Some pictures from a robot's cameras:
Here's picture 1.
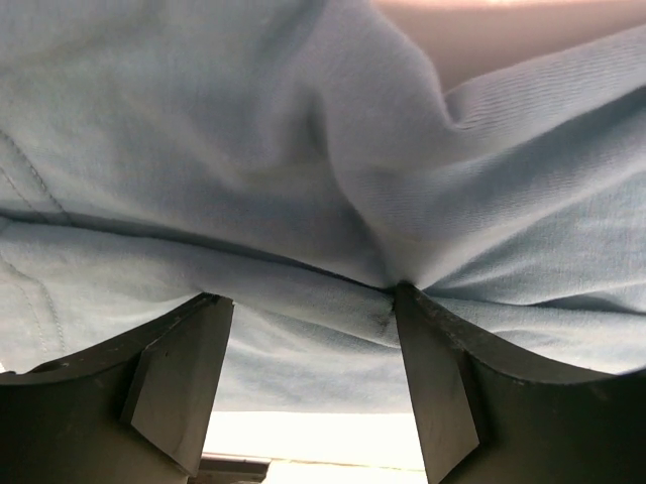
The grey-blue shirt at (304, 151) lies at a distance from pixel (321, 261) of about 0.041 metres.
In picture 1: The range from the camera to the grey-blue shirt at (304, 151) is 0.108 metres.
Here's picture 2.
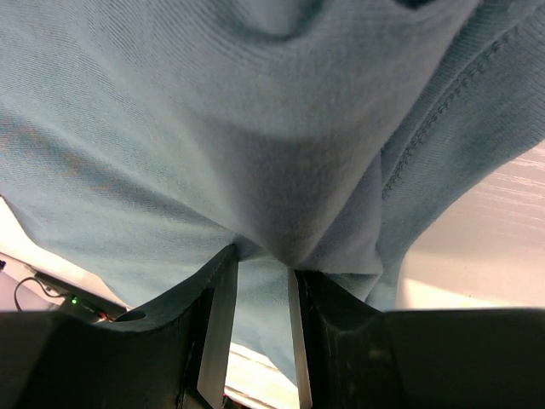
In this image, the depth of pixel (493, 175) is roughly 0.098 metres.
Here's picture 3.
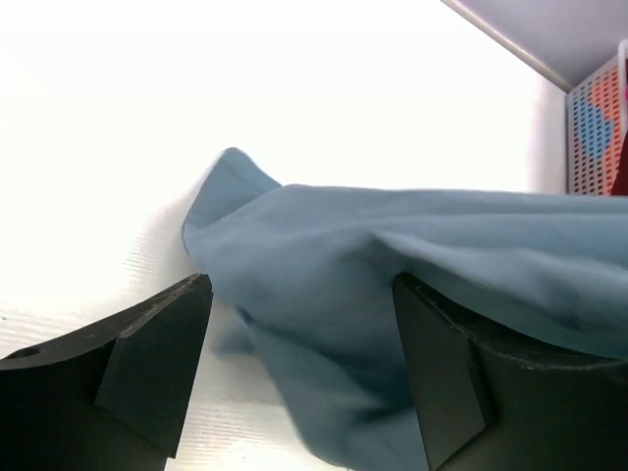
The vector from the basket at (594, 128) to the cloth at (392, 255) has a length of 0.649 metres.
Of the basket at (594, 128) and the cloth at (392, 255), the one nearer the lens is the cloth.
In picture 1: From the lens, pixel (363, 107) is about 0.095 metres away.
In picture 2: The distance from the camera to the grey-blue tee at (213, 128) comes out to 0.098 metres.
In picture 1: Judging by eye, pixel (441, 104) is 0.093 metres from the camera.
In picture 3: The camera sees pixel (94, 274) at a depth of 0.297 metres.
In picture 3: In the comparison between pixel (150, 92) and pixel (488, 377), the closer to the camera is pixel (488, 377).
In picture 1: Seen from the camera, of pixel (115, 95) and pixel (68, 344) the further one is pixel (68, 344).
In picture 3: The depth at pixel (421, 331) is 0.116 metres.
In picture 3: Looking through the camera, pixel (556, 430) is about 0.055 metres away.
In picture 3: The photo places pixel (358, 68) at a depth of 0.463 metres.
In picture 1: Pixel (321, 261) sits 0.134 metres from the camera.
